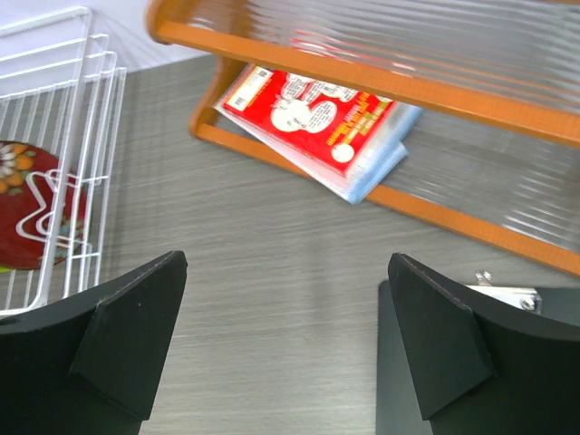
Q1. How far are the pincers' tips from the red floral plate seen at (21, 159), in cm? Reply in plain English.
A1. Straight-line range from the fingertips to the red floral plate seen at (21, 159): 43.8 cm.

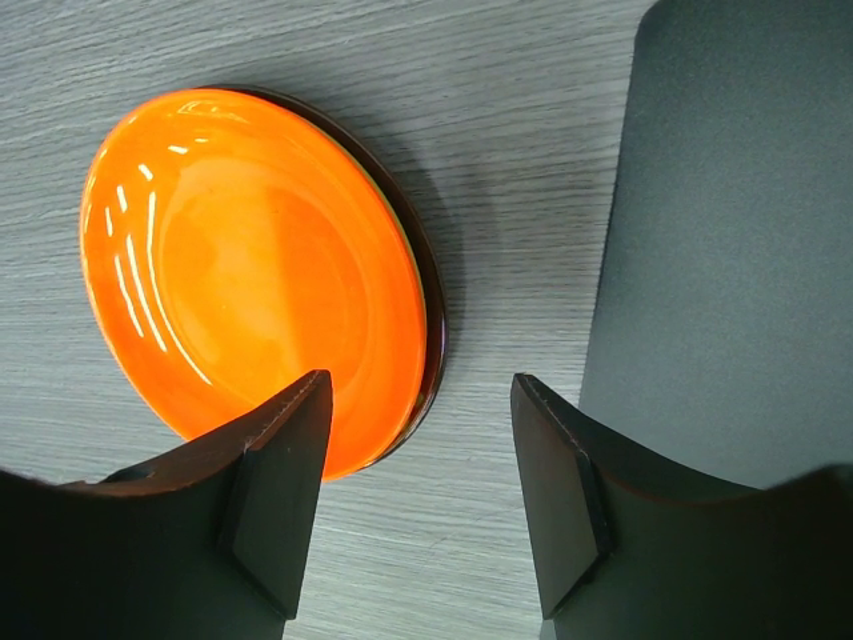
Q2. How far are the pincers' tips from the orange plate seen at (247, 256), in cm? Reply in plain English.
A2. Straight-line range from the fingertips to the orange plate seen at (247, 256): 9.6 cm.

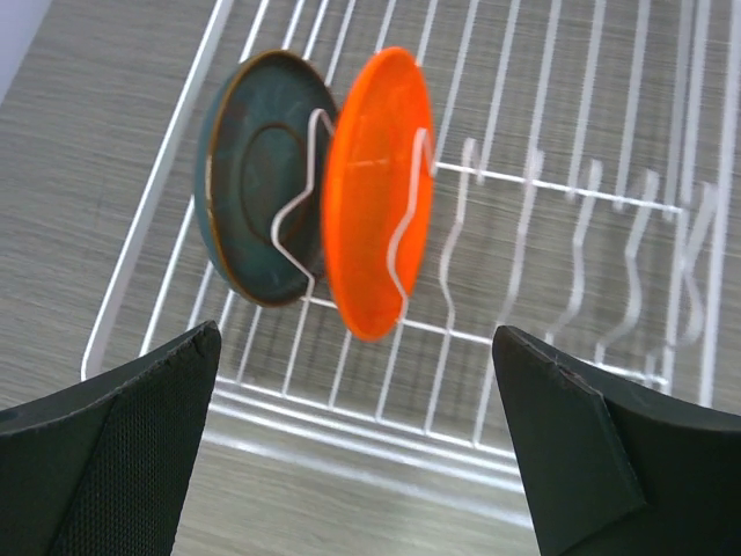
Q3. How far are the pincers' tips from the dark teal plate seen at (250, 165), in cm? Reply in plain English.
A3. Straight-line range from the fingertips to the dark teal plate seen at (250, 165): 13.1 cm.

